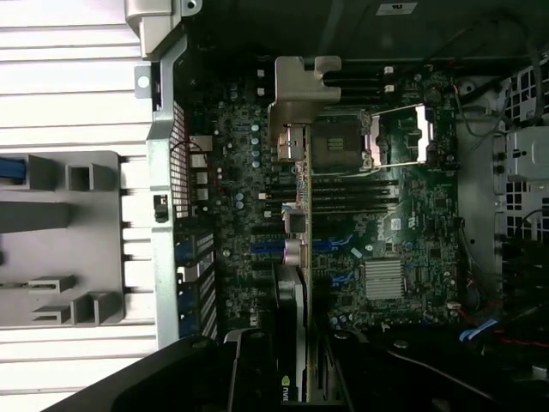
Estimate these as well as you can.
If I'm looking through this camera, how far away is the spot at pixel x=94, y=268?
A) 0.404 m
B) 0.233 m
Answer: A)
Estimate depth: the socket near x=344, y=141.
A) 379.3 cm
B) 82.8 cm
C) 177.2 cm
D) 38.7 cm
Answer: D)
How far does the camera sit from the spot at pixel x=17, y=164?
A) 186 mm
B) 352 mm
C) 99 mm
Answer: B)
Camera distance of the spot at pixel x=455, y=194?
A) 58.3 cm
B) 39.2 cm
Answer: B)
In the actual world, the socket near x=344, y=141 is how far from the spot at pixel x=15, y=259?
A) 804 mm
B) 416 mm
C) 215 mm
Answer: B)
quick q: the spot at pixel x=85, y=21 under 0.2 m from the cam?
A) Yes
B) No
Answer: B)
